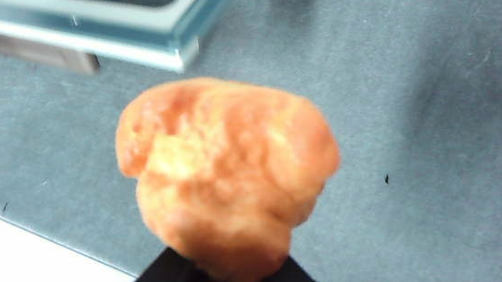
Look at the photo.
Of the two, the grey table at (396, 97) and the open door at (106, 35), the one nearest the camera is the open door.
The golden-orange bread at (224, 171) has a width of 51 mm.
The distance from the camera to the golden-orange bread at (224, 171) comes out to 86 mm.
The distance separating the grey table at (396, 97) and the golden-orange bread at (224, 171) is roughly 241 mm.
